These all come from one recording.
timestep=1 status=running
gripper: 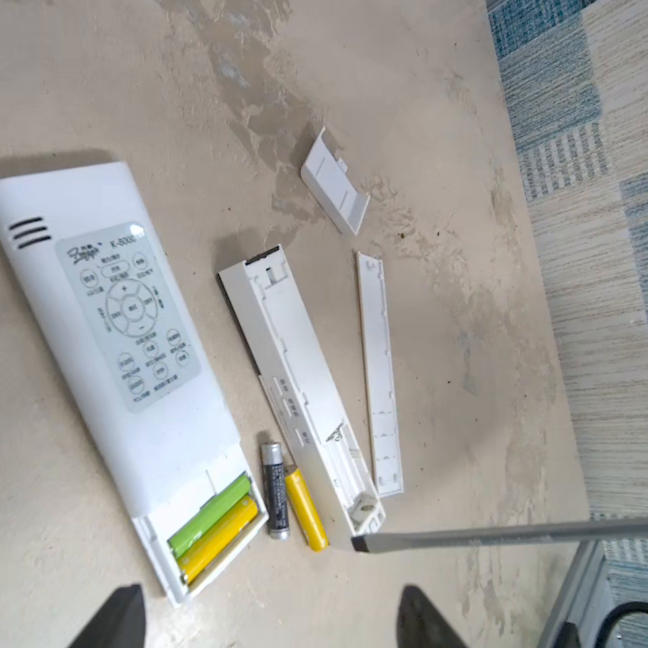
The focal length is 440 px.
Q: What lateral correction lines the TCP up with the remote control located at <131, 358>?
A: From here, 0.047 meters left.
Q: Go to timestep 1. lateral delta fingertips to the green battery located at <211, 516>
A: 0.021 meters left.
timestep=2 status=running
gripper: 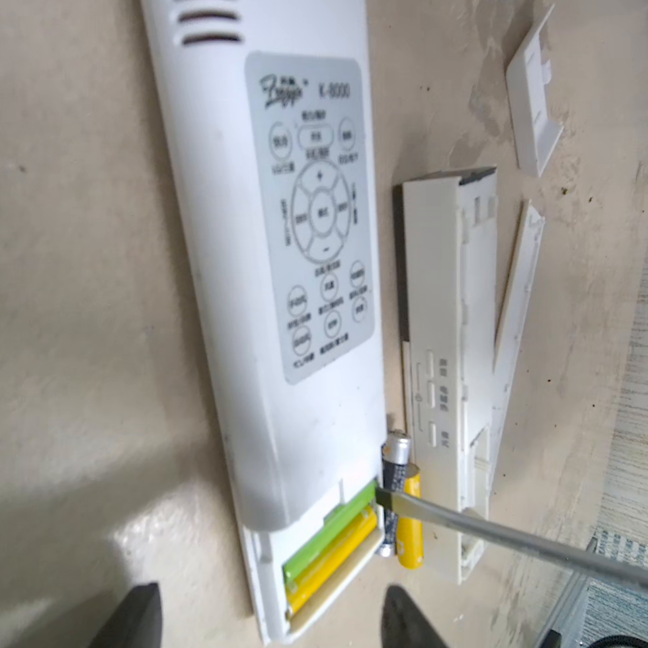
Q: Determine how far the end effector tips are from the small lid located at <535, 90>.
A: It measures 0.233 meters.
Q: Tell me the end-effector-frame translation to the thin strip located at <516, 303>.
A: 0.135 meters right, 0.006 meters up and 0.159 meters forward from the fingertips.
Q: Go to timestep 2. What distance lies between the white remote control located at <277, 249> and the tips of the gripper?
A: Approximately 0.071 meters.
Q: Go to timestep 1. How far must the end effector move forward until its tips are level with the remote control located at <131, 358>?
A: Roughly 0.082 meters ahead of the tips.
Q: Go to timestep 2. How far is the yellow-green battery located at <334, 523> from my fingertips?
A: The fingertips are 0.038 meters from the yellow-green battery located at <334, 523>.
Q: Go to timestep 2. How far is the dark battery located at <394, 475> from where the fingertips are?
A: About 0.079 meters.
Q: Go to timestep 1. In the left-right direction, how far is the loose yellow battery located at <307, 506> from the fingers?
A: Approximately 0.022 meters right.
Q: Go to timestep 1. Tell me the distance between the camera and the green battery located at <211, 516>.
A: Estimated at 0.180 meters.
